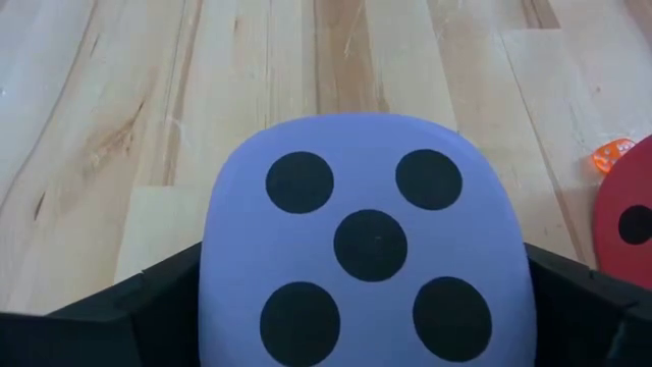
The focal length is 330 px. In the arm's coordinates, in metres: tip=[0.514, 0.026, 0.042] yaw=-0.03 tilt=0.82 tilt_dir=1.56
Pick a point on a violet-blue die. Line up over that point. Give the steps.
Violet-blue die: pixel (366, 250)
Spot straight below the gripper: (358, 244)
Error right in the picture ≈ -0.001 m
Error up in the picture ≈ -0.012 m
Picture right, in the arm's axes = (cos(yaw), sin(yaw)) = (cos(-0.03), sin(-0.03)) = (1.000, -0.030)
Picture up, in the arm's axes = (-sin(yaw), cos(yaw)) = (0.030, 1.000)
Move = error right × picture right + error up × picture up = -0.001 × (1.000, -0.030) + (-0.012) × (0.030, 1.000) = (-0.001, -0.012) m
Target = tip + move = (0.514, 0.026) + (-0.001, -0.012) = (0.513, 0.014) m
Distance to move = √((-0.001)² + (-0.012)²) = 0.012 m
Lined up to begin with (within 0.02 m)? 0.012 < 0.02, so yes
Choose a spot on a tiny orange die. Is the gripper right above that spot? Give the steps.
Tiny orange die: pixel (607, 154)
Spot straight below the gripper: (358, 244)
Error right in the picture ≈ 0.138 m
Error up in the picture ≈ 0.062 m
Picture right, in the arm's axes = (cos(yaw), sin(yaw)) = (cos(-0.03), sin(-0.03)) = (1.000, -0.030)
Picture up, in the arm's axes = (-sin(yaw), cos(yaw)) = (0.030, 1.000)
Move = error right × picture right + error up × picture up = 0.138 × (1.000, -0.030) + 0.062 × (0.030, 1.000) = (0.140, 0.058) m
Target = tip + move = (0.514, 0.026) + (0.140, 0.058) = (0.654, 0.084) m
Distance to move = √(0.140² + 0.058²) = 0.152 m
Lined up (within 0.02 m)? 0.152 ≥ 0.02, so no
